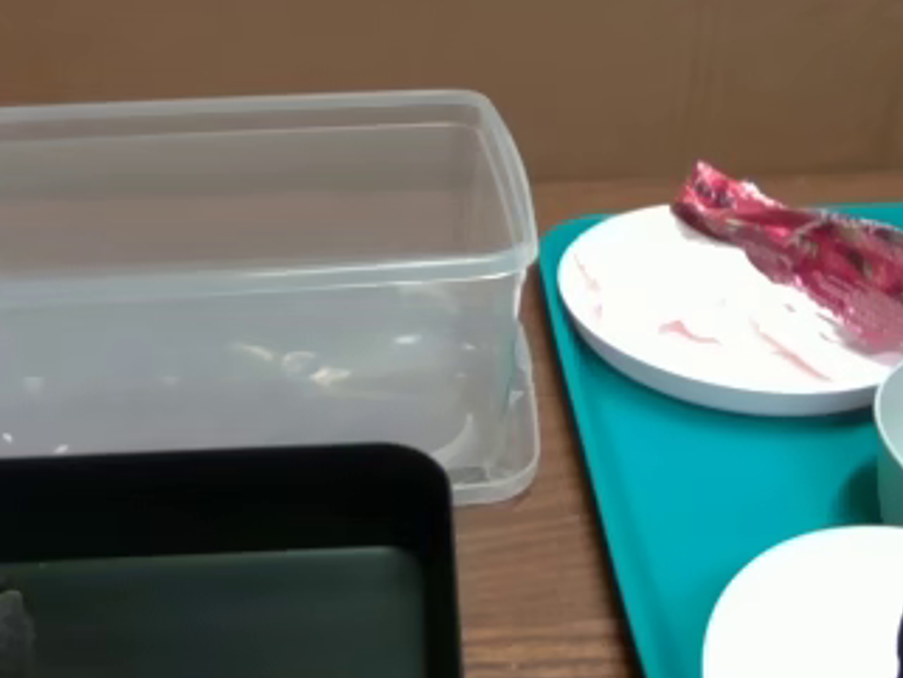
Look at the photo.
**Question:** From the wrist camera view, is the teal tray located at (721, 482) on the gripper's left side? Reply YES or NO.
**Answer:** NO.

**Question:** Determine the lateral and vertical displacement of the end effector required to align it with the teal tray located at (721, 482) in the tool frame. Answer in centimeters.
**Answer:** Aligning the claw with the teal tray located at (721, 482) in the gripper frame takes 9.8 cm to the right and 14.8 cm down.

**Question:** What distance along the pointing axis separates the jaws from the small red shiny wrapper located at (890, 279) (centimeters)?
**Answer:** The along-axis distance from the fingertips to the small red shiny wrapper located at (890, 279) works out to 29.8 cm.

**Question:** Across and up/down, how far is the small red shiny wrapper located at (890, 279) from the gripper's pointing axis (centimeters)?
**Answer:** The sideways and vertical offset from the gripper's axis to the small red shiny wrapper located at (890, 279) is 18.7 cm to the right and 9.8 cm down.

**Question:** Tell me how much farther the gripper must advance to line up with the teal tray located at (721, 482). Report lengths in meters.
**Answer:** Projected onto the approach axis, the distance from the fingertips to the teal tray located at (721, 482) comes to 0.219 m.

